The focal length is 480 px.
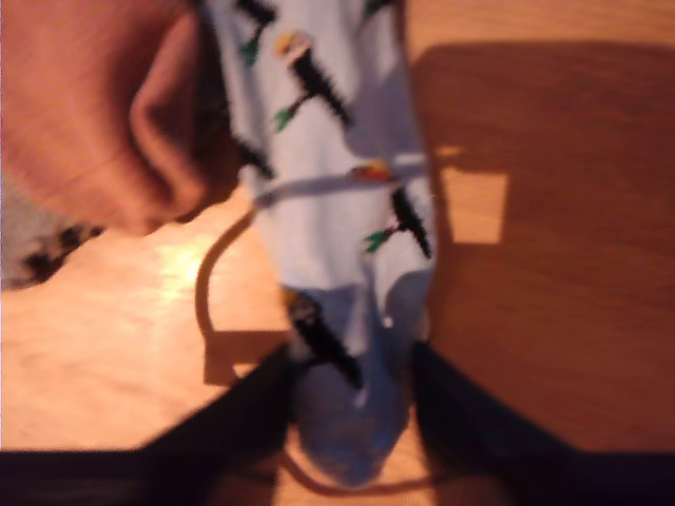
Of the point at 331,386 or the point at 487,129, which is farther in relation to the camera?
the point at 487,129

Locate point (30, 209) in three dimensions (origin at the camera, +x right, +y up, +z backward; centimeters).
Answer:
(-9.4, 1.4, -14.4)

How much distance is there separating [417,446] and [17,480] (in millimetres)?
129

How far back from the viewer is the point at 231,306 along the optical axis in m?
0.15

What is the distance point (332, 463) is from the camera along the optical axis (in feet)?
0.37

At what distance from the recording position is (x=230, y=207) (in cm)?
15.1

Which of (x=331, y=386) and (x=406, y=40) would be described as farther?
(x=406, y=40)

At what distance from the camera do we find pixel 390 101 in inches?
4.79

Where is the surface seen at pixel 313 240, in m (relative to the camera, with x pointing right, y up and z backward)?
(-0.007, 0.003, -0.111)

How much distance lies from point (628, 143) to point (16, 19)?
167 millimetres

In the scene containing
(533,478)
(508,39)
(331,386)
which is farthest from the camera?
(508,39)

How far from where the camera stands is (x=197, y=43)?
116 mm

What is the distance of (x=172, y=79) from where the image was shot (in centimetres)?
11.4

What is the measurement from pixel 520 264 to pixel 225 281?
94 millimetres

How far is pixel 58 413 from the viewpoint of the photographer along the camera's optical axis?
6.29 inches

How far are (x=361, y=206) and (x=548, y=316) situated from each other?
0.08 m

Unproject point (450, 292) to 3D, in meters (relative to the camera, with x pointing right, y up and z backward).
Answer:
(0.034, -0.012, -0.153)

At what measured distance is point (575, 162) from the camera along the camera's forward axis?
0.485 ft

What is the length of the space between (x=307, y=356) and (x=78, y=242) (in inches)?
3.48

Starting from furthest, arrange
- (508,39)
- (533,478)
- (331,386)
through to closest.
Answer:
(508,39) > (331,386) > (533,478)

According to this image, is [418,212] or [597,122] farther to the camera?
[597,122]

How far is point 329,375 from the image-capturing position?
111mm

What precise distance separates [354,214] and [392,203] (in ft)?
0.03
